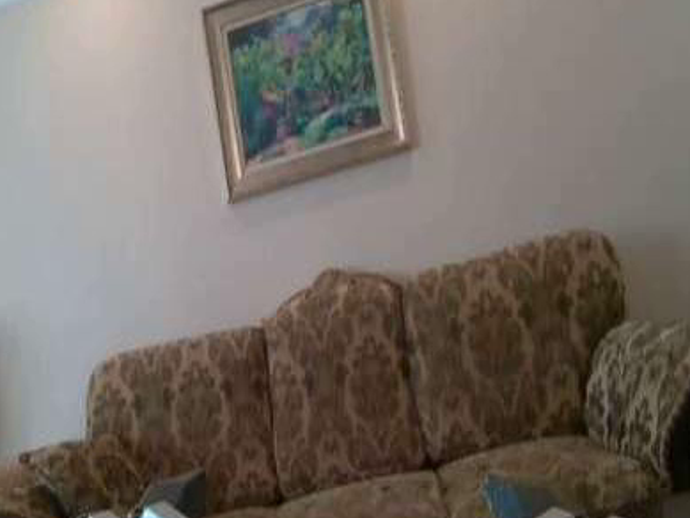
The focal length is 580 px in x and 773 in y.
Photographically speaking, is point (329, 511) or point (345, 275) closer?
point (329, 511)

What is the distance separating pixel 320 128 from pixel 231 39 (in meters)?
0.489

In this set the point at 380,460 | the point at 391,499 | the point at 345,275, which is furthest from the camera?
the point at 345,275

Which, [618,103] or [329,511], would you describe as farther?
[618,103]

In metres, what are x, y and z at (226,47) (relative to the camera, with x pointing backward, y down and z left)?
(-2.515, -0.688, 0.520)

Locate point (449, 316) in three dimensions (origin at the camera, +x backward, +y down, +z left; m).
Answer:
(-2.066, 0.155, -0.367)

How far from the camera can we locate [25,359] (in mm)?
2520

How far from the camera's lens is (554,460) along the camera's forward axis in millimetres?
1591

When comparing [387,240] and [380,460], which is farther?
[387,240]

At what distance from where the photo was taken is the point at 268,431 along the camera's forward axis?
2.078 meters

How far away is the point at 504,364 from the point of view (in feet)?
6.532

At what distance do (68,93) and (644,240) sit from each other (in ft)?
8.211

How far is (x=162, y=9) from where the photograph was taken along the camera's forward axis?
2.573 meters

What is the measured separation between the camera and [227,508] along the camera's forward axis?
79.00 inches

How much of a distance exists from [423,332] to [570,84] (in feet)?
3.287

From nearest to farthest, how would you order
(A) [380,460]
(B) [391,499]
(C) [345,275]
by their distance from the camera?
(B) [391,499]
(A) [380,460]
(C) [345,275]

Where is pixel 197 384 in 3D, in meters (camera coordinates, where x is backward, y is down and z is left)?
(-2.135, 0.354, 0.558)

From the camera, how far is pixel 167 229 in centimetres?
250.4

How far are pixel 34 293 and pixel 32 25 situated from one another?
938 mm

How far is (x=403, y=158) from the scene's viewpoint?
2440 millimetres

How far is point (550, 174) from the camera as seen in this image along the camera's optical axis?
2.378m

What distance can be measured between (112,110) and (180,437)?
1.187 meters

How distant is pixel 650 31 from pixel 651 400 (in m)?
1.374
